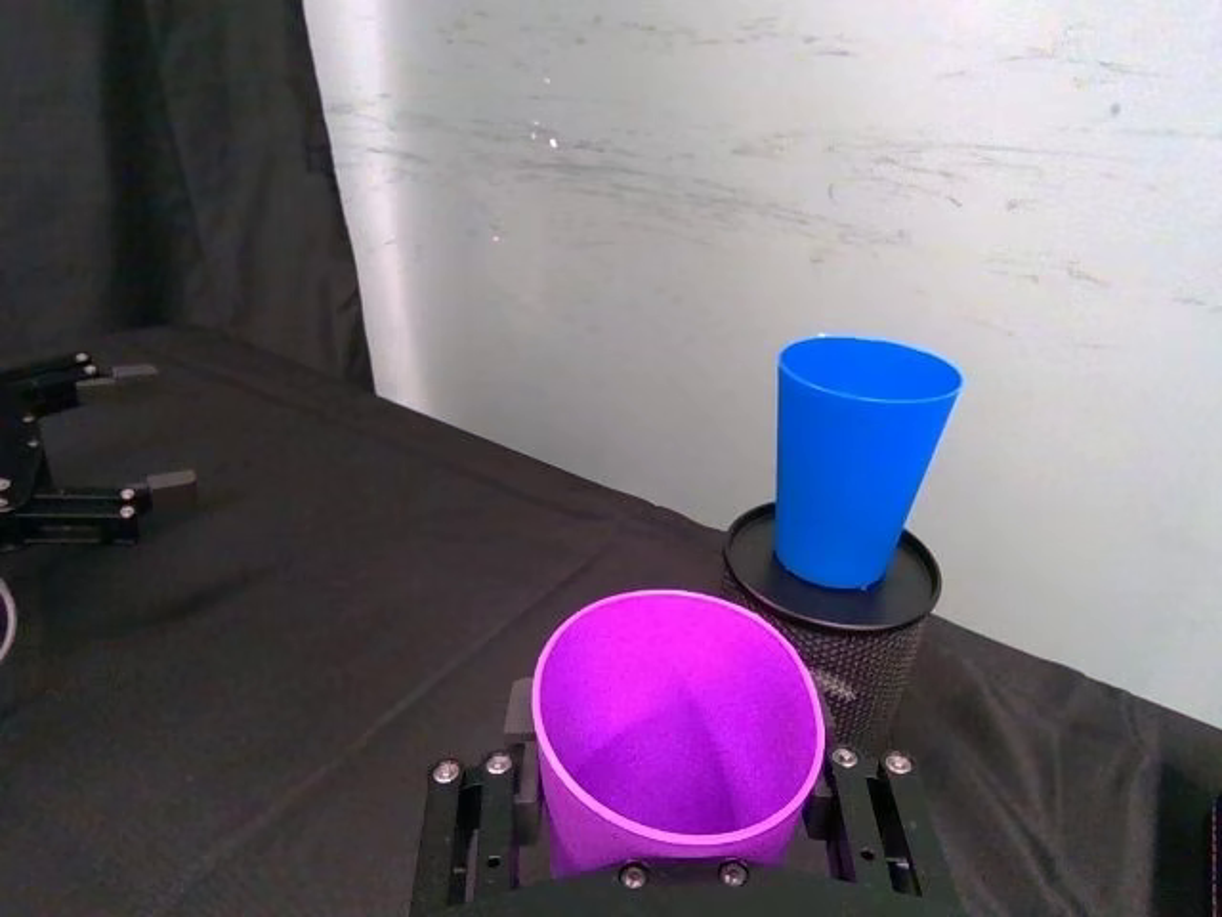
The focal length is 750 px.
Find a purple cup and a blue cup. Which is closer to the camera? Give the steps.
Purple cup: pixel (676, 711), depth: about 16.3 cm
Blue cup: pixel (867, 405), depth: about 23.9 cm
Depths: 16.3 < 23.9
Closer: purple cup
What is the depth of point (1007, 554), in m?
0.687
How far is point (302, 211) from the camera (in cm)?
85.5
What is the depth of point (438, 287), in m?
0.966
